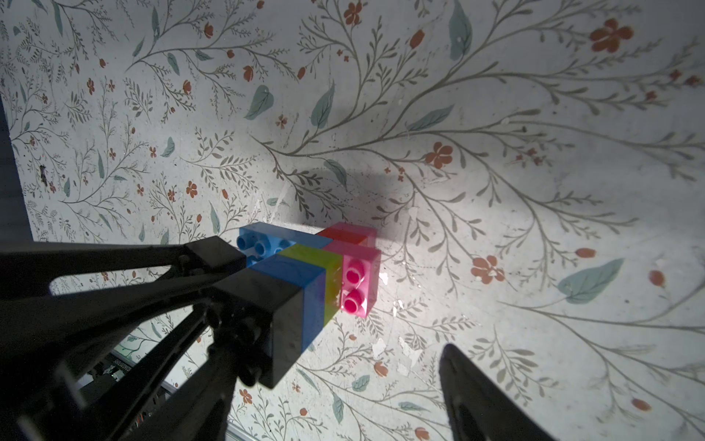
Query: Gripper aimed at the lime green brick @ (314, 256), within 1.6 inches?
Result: Yep
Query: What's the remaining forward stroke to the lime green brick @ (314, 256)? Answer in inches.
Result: 1.7
